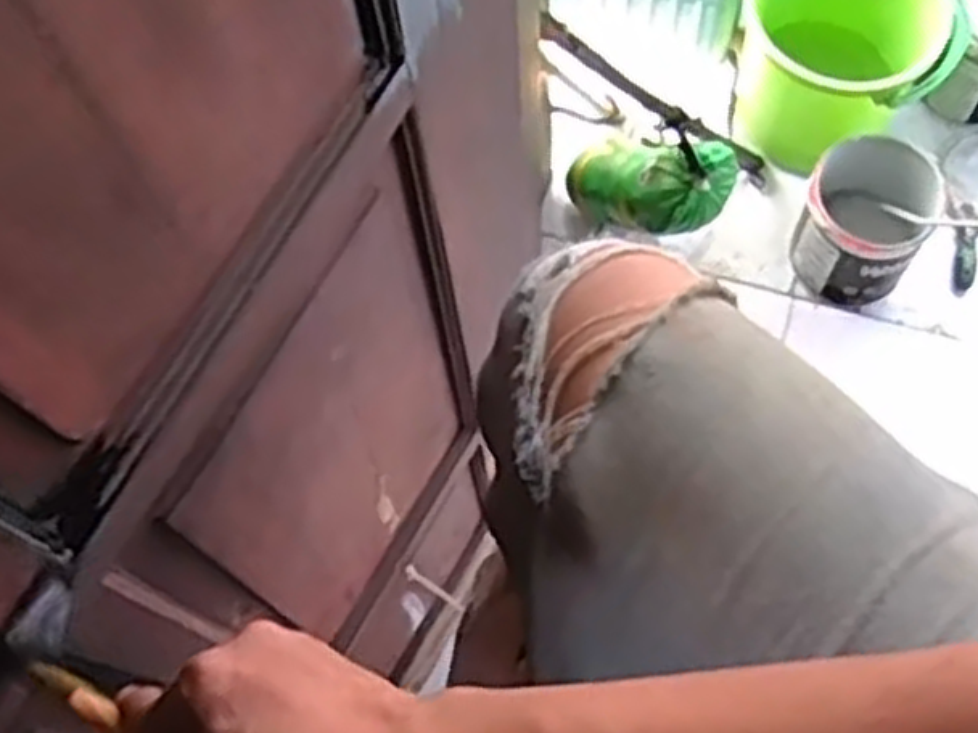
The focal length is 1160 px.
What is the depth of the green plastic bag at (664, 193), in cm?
157.0
